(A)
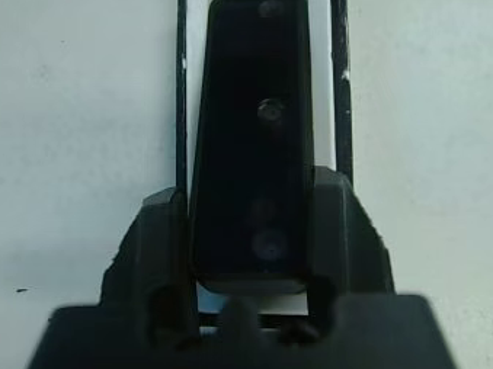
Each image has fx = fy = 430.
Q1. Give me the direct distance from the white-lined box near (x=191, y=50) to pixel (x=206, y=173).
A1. It comes to 4 cm.

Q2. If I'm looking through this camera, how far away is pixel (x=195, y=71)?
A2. Its depth is about 12 cm.

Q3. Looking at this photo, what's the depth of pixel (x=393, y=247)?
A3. Depth: 14 cm.

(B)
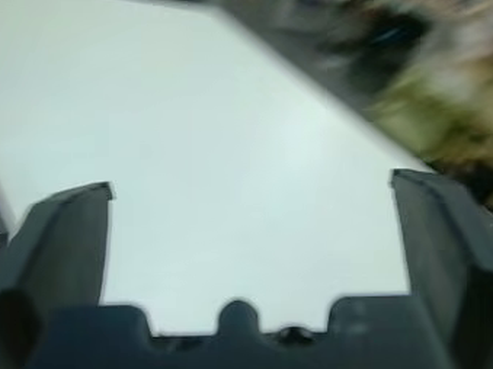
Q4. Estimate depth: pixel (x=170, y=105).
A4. 53 cm.

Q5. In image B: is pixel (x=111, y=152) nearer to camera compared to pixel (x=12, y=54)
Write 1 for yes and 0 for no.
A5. 1

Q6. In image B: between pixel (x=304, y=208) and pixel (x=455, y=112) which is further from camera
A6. pixel (x=455, y=112)

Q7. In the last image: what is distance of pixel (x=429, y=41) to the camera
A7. Somewhere near 256 cm.

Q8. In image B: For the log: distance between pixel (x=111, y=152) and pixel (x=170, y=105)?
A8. Close to 14 cm.

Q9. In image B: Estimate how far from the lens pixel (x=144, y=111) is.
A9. The depth is 50 cm.

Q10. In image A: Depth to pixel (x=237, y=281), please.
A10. The camera is 10 cm from pixel (x=237, y=281).

